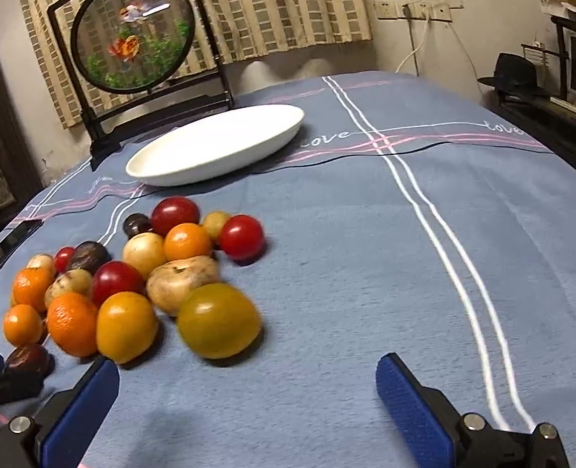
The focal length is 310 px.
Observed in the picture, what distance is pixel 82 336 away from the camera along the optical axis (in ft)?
0.486

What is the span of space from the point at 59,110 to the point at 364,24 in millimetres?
1401

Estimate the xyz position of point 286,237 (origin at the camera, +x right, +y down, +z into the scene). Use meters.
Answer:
(-0.001, 0.002, 0.225)

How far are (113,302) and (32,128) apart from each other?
1.822m

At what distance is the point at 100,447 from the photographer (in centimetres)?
10.0

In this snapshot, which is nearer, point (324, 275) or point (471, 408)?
point (471, 408)

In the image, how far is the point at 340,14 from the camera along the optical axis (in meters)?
0.927

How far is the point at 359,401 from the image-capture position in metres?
0.114

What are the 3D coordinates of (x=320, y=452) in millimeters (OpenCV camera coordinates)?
(15, 81, 95)

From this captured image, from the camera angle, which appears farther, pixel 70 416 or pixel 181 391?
pixel 181 391

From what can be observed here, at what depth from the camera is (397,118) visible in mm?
382

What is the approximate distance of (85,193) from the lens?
1.500ft

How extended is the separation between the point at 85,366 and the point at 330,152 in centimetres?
30.8

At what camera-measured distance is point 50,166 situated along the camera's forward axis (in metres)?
1.369

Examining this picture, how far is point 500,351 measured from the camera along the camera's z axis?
114 mm

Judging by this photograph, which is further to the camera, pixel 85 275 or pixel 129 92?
pixel 129 92

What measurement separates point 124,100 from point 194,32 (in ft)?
2.838

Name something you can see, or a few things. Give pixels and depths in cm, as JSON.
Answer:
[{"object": "plate", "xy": [218, 145], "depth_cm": 44.6}, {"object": "black stand", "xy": [132, 37], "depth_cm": 52.0}, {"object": "maroon fruit", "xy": [29, 360], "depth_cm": 14.0}, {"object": "green-yellow fruit", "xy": [219, 321], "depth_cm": 13.5}]
